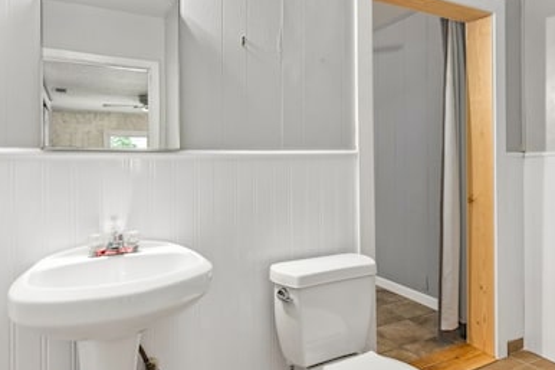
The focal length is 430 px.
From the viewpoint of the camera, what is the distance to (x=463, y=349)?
98.9 inches

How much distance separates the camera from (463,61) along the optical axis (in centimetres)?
253

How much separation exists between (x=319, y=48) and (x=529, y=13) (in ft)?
4.82

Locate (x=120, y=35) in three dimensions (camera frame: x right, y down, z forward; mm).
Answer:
(-533, -519, 1543)

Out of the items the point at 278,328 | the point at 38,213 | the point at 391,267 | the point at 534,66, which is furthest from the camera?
the point at 391,267

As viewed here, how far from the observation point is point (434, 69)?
10.00 ft

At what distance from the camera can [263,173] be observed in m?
1.76

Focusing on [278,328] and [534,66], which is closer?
[278,328]

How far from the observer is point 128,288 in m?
1.10

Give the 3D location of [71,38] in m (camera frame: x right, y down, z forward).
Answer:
(-0.66, -0.48, 1.48)

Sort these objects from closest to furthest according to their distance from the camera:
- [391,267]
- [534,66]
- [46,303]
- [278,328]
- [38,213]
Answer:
1. [46,303]
2. [38,213]
3. [278,328]
4. [534,66]
5. [391,267]

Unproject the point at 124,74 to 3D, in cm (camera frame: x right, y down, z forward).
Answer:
(-52, -39, 156)

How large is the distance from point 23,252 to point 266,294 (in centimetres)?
84

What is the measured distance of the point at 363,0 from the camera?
6.19 ft

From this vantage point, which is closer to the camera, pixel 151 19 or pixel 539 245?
pixel 151 19

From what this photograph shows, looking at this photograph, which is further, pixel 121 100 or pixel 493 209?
pixel 493 209

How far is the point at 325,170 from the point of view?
1.87 m

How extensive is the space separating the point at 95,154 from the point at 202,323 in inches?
27.9

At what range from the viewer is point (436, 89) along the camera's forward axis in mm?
3045

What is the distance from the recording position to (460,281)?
2.71 meters

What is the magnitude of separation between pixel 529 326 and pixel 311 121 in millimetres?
1839

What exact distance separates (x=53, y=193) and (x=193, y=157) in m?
0.45

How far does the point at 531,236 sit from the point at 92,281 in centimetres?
228
